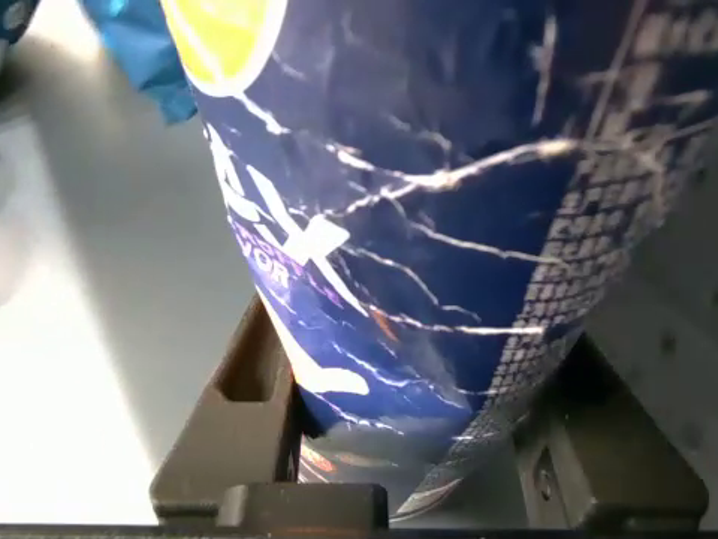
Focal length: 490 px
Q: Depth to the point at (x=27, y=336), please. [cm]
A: 21.9 centimeters
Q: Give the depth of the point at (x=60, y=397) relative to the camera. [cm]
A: 20.2 centimeters
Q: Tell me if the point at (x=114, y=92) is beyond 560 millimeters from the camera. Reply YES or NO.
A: NO
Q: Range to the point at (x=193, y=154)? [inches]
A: 11.7 inches
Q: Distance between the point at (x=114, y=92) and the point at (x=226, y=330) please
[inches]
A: 8.3 inches
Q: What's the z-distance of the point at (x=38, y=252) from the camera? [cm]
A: 24.9 centimeters
